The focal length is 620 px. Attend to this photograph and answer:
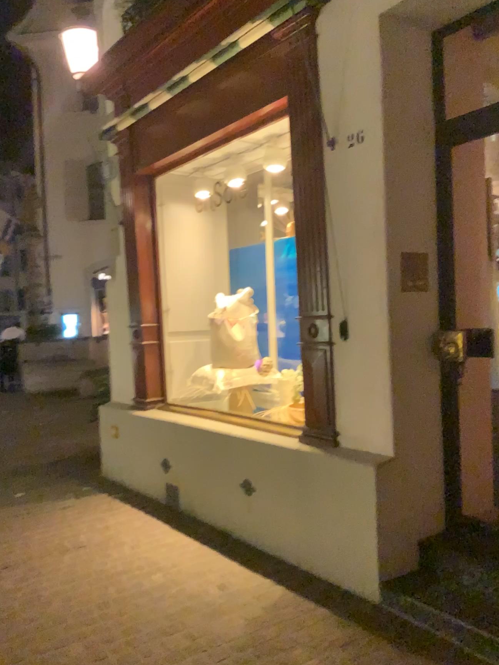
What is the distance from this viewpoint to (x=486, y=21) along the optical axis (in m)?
3.09

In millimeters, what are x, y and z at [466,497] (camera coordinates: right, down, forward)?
(1242, 945, 3523)

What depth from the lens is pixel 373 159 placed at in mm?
3110

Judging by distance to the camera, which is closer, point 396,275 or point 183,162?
point 396,275

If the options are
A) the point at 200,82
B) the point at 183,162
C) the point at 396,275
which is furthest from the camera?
the point at 183,162

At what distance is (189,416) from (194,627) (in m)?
2.07

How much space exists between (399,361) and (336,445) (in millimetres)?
654

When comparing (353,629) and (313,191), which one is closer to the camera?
(353,629)

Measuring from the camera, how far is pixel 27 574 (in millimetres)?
3637

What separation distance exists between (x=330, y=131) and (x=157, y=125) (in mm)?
2076

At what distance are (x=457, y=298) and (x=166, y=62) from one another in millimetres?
2830

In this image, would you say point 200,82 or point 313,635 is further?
point 200,82

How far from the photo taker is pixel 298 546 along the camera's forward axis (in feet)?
11.7

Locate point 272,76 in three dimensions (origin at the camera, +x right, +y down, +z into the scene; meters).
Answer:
(0.14, -1.57, 3.80)

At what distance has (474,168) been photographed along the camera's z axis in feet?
11.4

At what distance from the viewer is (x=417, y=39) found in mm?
3112

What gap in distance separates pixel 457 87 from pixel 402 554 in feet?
8.46

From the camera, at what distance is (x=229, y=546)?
3.91m

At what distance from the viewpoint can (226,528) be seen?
423 cm

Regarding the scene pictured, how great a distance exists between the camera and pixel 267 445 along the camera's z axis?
381 centimetres

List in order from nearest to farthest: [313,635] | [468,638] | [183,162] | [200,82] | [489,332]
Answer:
[468,638] → [313,635] → [489,332] → [200,82] → [183,162]

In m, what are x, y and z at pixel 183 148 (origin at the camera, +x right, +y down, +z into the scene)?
(-0.51, -1.43, 4.82)

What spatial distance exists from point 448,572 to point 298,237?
195 centimetres
